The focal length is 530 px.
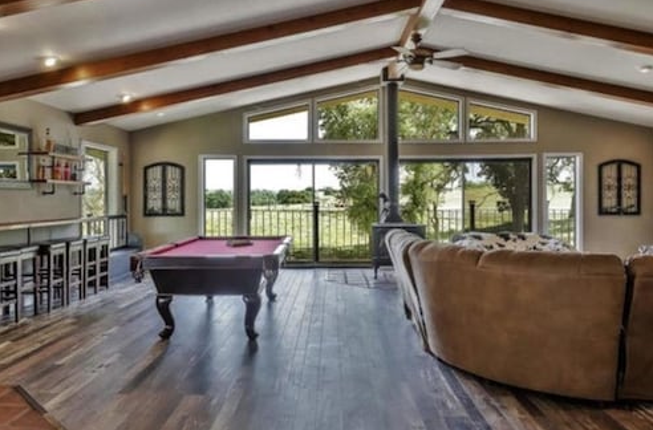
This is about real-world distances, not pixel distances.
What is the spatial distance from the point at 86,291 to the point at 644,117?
9.12m

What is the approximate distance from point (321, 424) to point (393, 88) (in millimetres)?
6802

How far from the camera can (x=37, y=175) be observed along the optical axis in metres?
6.49

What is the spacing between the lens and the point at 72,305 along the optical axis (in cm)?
621

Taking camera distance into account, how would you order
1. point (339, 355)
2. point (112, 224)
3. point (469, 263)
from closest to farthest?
1. point (469, 263)
2. point (339, 355)
3. point (112, 224)

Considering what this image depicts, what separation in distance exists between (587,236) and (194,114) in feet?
24.2

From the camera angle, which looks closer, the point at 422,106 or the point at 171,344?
the point at 171,344

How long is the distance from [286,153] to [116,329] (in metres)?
5.25

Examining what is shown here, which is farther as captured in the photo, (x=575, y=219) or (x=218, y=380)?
(x=575, y=219)

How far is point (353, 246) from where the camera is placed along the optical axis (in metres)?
9.84

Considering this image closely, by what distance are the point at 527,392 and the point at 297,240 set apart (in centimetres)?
661

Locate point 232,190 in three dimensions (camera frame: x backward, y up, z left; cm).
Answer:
(-974, 45, 172)

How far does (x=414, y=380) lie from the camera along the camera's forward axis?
374cm

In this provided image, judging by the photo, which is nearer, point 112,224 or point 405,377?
point 405,377

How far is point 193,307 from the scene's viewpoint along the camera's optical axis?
6.10 metres

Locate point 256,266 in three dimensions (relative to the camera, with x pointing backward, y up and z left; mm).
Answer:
(-4533, -433, 594)

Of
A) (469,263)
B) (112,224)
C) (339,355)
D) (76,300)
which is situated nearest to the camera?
(469,263)

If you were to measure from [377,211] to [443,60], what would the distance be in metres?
3.56

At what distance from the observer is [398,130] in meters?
9.69

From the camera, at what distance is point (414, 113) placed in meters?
9.86

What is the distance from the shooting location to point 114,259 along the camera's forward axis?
8.07 meters

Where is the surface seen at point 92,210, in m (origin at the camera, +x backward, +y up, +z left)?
(-8.29, 0.08, 3.68)

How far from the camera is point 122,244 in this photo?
9.17 meters
